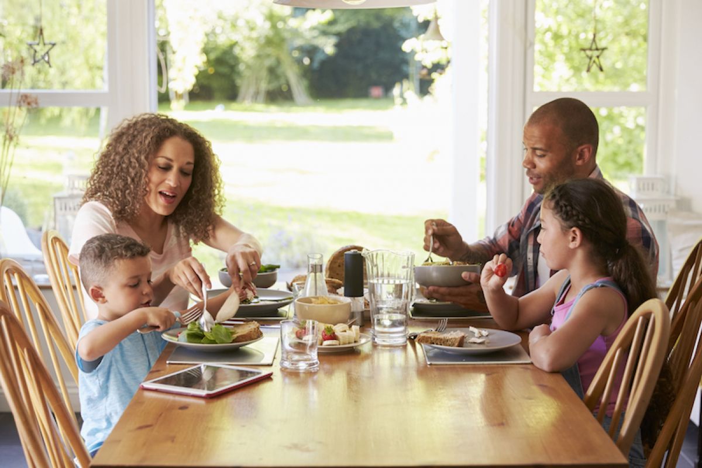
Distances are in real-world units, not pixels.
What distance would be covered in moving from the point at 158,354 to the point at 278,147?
557cm

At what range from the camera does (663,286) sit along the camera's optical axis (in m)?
3.31

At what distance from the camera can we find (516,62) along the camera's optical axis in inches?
135

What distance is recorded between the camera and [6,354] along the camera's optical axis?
1.47m

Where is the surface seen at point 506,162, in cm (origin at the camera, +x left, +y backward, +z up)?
(-65, -348, 30)

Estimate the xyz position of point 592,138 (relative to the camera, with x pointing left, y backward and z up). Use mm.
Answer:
(-688, -2361, 273)

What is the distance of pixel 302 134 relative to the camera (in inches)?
298

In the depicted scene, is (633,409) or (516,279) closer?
(633,409)

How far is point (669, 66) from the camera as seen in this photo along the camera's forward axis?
136 inches

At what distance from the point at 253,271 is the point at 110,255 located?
0.40m

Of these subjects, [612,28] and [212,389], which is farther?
[612,28]

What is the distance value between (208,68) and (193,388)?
619 cm

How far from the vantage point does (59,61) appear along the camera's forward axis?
11.3 ft

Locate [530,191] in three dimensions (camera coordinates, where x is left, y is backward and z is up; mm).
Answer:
(-750, -3465, 177)

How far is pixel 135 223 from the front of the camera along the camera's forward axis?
2363mm

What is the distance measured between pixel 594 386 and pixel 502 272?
350 mm

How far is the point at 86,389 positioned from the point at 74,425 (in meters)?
0.27

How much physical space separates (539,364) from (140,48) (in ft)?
7.99

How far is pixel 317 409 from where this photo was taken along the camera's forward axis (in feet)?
4.45

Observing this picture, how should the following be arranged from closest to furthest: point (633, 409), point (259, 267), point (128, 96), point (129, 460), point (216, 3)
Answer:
point (129, 460), point (633, 409), point (259, 267), point (128, 96), point (216, 3)

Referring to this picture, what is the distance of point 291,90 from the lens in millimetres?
7672

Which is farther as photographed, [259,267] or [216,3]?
[216,3]

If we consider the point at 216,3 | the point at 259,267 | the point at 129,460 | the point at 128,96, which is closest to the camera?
the point at 129,460
